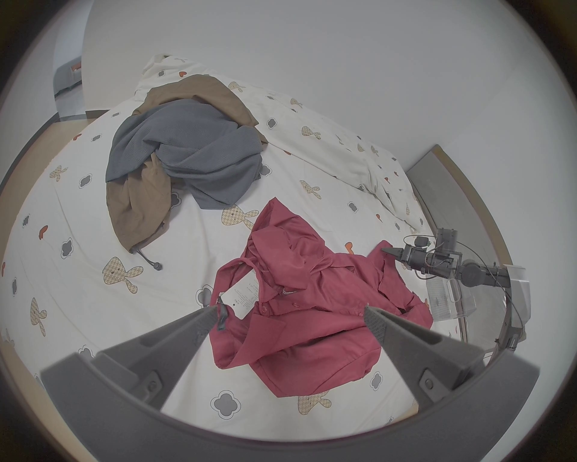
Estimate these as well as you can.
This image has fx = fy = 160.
[request] How far does the camera sit from point 311,229?
A: 177 millimetres
B: 350 millimetres
C: 1378 millimetres
D: 695 millimetres
[reply] B
[request] Is point 405,191 at less than 1400 millimetres from the camera?
A: No
B: Yes
[reply] B
[request] Determine whether point 190,226 is located at a distance greater than 100 millimetres from the camera.
A: No
B: Yes
[reply] B
[request] Distance of point 366,153 from the lens?
A: 416 millimetres
B: 760 millimetres
[reply] B
[request] Give me the range from the camera to point 294,257.
A: 279 millimetres
B: 181 millimetres
C: 429 millimetres
[reply] A
[request] Report the depth value at point 270,261.
A: 409 millimetres
B: 267 millimetres
[reply] B
[request] Give me the range from the camera to point 228,327.
A: 375 millimetres
B: 116 millimetres
C: 64 millimetres
D: 208 millimetres
[reply] D
